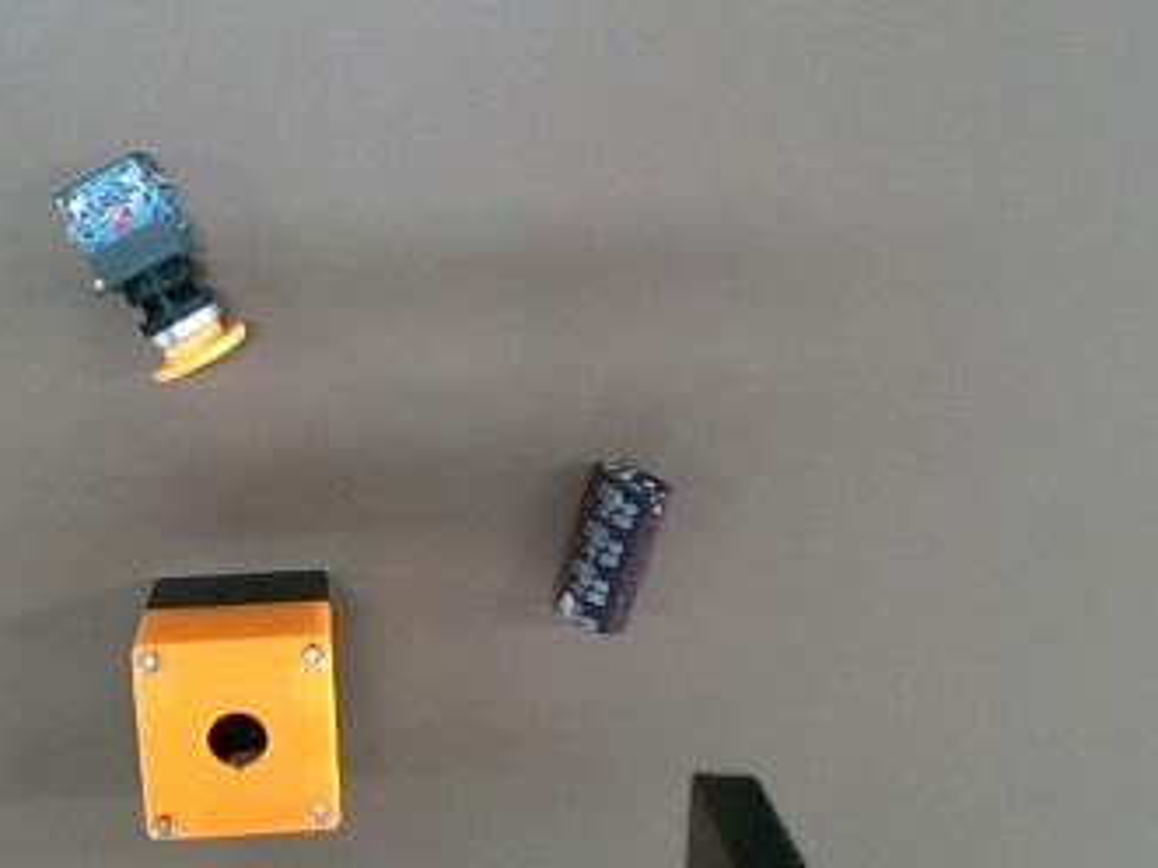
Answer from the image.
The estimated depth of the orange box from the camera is forty-nine centimetres.
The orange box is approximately seven centimetres in width.
